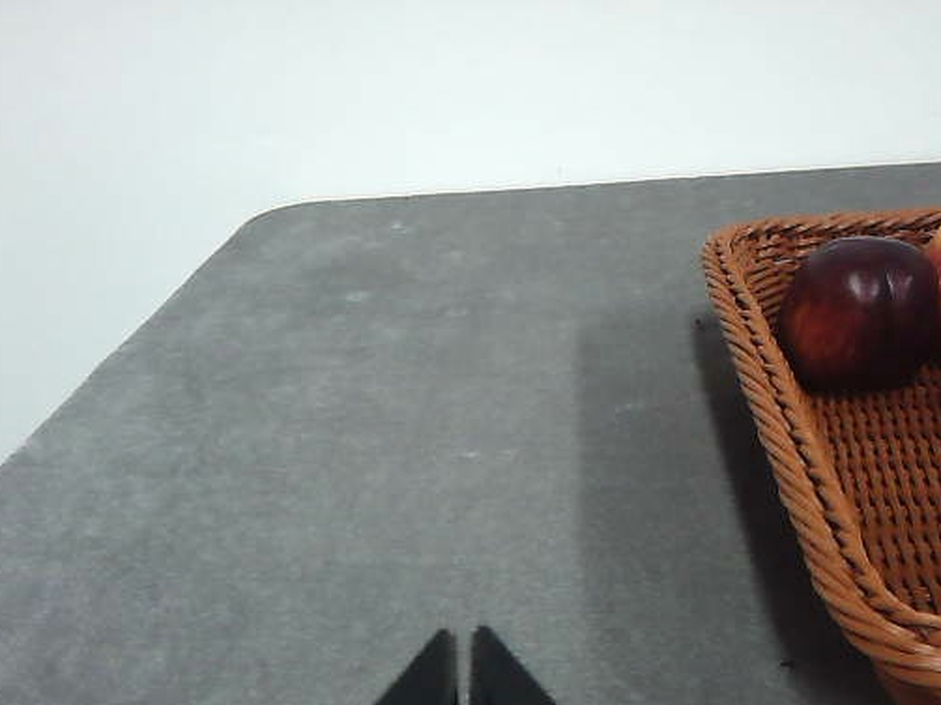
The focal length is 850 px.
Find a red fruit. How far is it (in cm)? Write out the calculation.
Pixel: (859, 300)
Opposite edges: (857, 238), (857, 388)
Apparent size = 388 − 238 = 150 px
Actual size ≈ 6.2 cm
Depth = focal length × actual size ÷ apparent size = 850 × 6.2 ÷ 150 = 35.1 cm
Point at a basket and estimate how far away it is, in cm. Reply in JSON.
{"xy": [893, 481], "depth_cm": 31.8}
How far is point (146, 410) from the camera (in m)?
0.446
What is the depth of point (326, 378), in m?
0.456
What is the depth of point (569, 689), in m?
0.263
